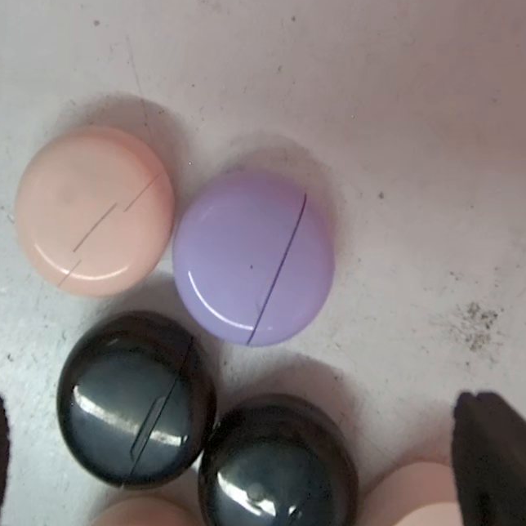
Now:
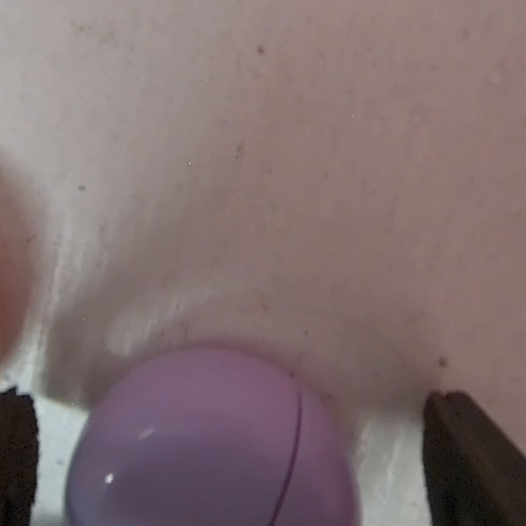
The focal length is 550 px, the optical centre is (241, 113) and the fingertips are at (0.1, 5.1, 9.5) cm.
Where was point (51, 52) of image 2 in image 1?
[186, 12]
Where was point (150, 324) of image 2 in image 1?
[222, 166]
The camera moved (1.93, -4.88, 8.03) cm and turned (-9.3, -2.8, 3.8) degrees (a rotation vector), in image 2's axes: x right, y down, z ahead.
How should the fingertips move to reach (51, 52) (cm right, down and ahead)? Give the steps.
Same point in image 1: (186, 12)
Lens distortion: small
Corrected for the turn = (186, 12) rotated by (9.3, 2.8, -3.8) degrees = (201, -80)
Parallax in x = 201 - 51 = 150 px
Pixels from centre = 201 - 241 = -40 px
Depth = (focal length * move right - pixels from centre * move ahead) / parallax = (550 * 1.93 - (-40) * 8.03) / 150 = (1061.5 - (-321.2)) / 150 = 1382.7 / 150 = 9.2 cm
Right of the camera = (x - centre x) * depth / focal length = (51 - 241) * 9.2 / 550 = -3.2 cm
Down from the camera = (y - centre y) * depth / focal length = (52 - 113) * 9.2 / 550 = -1.0 cm
Offset = (right, down, depth) - fingertips = (-3.2, -1.0, 9.2) - (0.1, 5.1, 9.5) = (-3.3, -6.1, -0.3) cm
Would the fingertips close on that exact spot? no
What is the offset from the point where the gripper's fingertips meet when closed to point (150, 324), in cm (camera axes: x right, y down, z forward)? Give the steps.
Same point in image 1: (222, 166)
Lens distortion: small
Corrected for the turn = (222, 166) rotated by (9.3, 2.8, -3.8) degrees = (250, 77)
Parallax in y = 77 - 324 = -247 px
Pixels from centre = 77 - 113 = -36 px
Depth = (focal length * move down - pixels from centre * move ahead) / parallax = (550 * (-4.88) - (-36) * 8.03) / (-247) = (-2684 - (-289.08)) / (-247) = -2394.92 / (-247) = 9.7 cm
Right of the camera: about -1.6 cm
Down from the camera: about 3.5 cm
Offset = (right, down, depth) - fingertips = (-1.6, 3.5, 9.7) - (0.1, 5.1, 9.5) = (-1.7, -1.6, 0.2) cm
Would the fingertips close on that exact spot? maybe
